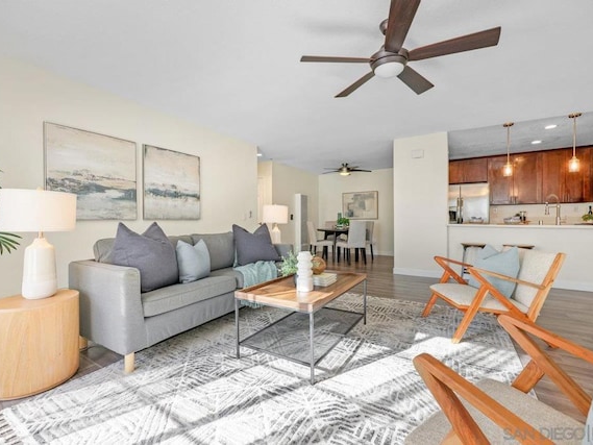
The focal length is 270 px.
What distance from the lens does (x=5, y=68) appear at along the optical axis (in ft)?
7.90

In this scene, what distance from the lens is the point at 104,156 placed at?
3.06 m

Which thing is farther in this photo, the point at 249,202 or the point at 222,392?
the point at 249,202

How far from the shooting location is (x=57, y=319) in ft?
5.33

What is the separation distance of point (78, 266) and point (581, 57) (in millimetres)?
4526

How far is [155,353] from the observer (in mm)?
2024

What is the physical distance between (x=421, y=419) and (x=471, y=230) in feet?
13.0

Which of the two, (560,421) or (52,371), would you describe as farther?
(52,371)

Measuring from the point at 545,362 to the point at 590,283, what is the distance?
4.33 m

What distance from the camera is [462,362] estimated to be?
1.89 metres

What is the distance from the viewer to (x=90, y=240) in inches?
116

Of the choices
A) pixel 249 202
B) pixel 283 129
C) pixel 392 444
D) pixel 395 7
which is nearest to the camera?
pixel 392 444

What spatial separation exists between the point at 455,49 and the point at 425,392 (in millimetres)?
2250

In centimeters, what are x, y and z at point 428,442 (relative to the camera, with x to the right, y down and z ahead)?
(37, 61, 75)

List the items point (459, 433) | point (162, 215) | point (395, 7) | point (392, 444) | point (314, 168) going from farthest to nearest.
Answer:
point (314, 168) > point (162, 215) > point (395, 7) > point (392, 444) > point (459, 433)

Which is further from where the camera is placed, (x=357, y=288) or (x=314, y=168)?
(x=314, y=168)

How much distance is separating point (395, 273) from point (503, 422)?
4.52 m

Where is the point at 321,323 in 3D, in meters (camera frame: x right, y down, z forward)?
(0.24, 0.96, 2.58)

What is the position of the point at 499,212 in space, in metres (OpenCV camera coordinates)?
(4.56, -0.24, 6.13)

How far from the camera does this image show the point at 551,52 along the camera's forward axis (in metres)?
2.33

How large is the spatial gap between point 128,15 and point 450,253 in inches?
199

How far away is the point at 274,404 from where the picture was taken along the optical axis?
1.47 meters

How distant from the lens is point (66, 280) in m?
2.77
